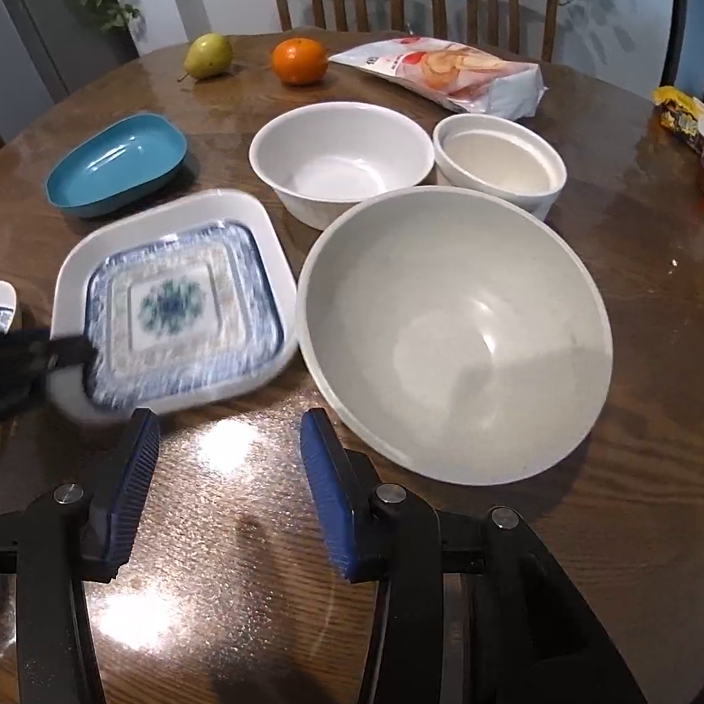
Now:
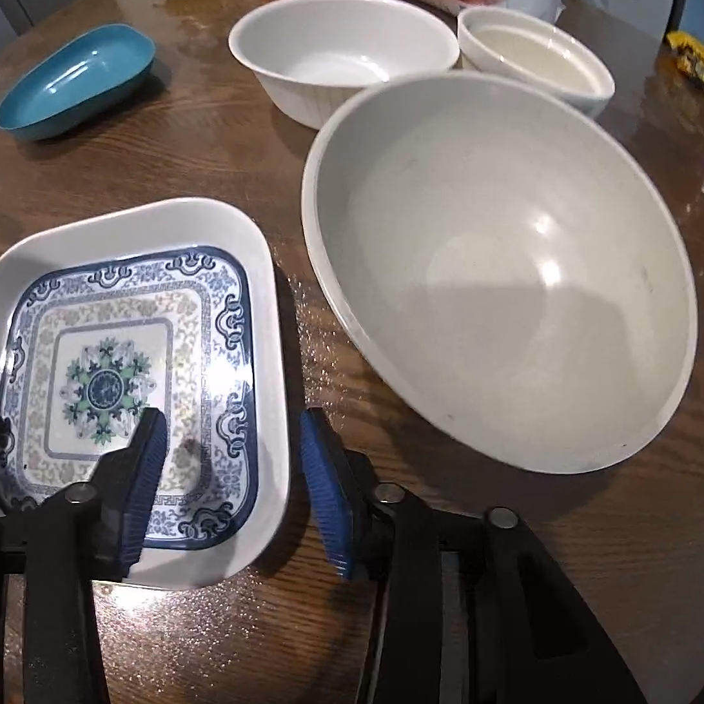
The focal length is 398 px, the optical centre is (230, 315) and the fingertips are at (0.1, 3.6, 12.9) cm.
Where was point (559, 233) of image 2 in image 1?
[504, 309]
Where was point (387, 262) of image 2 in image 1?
[361, 341]
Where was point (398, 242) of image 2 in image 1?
[371, 325]
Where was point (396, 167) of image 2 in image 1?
[373, 265]
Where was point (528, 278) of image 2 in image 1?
[476, 347]
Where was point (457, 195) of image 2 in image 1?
[421, 285]
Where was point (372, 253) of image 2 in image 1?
[350, 335]
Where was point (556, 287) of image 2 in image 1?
[498, 352]
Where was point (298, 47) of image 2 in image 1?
[307, 151]
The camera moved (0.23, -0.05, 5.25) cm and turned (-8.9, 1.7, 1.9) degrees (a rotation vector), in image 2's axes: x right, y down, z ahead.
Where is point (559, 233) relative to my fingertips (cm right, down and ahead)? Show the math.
In image 1: (504, 309)
Lens distortion: too large to triangulate
Depth by eye ≈ 11.8 cm
Right of the camera ≈ 13.4 cm
Down from the camera ≈ -3.3 cm
From the fingertips = (right, down, depth) - fingertips = (13.4, -3.3, 11.8) - (0.1, 3.6, 12.9) = (13.3, -6.9, -1.1) cm
Would closing now pinch that exact spot? no
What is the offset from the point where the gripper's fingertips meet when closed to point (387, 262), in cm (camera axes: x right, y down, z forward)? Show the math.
In image 1: (361, 341)
Lens distortion: too large to triangulate
Depth by eye ≈ 13.0 cm
Right of the camera ≈ 5.5 cm
Down from the camera ≈ -1.8 cm
From the fingertips = (right, down, depth) - fingertips = (5.5, -1.8, 13.0) - (0.1, 3.6, 12.9) = (5.4, -5.4, 0.1) cm
Would closing now pinch that exact spot? no
